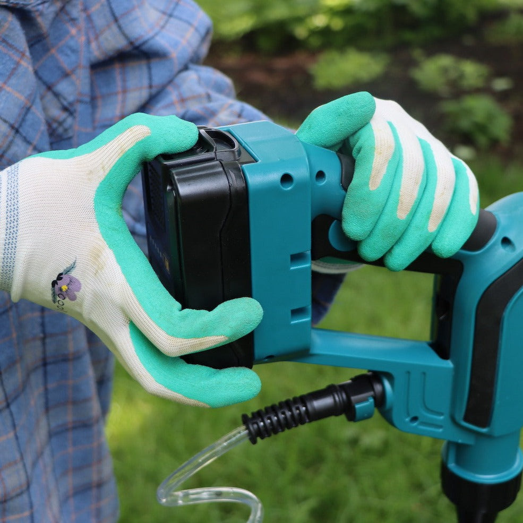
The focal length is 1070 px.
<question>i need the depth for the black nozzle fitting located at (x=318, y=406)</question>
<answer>60.7 centimetres</answer>
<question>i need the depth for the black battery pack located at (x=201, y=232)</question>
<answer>51.8 centimetres</answer>
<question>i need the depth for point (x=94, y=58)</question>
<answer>63.2 centimetres</answer>
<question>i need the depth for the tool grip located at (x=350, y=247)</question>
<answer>56.9 centimetres</answer>
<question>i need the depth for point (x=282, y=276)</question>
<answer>54.4 centimetres</answer>
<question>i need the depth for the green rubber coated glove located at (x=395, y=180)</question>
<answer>54.7 centimetres</answer>
